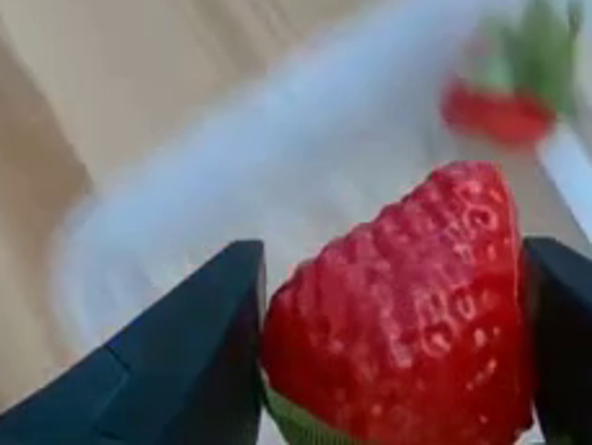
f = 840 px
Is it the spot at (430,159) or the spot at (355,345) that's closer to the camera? The spot at (355,345).
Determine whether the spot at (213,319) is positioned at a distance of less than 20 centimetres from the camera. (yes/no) Yes.
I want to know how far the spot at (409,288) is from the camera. Depth: 9.1 centimetres.
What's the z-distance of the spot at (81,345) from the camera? Close to 28.0 centimetres.
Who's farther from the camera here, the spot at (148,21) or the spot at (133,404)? The spot at (148,21) sits farther back.
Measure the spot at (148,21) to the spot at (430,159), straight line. I'd say 10.2 centimetres.
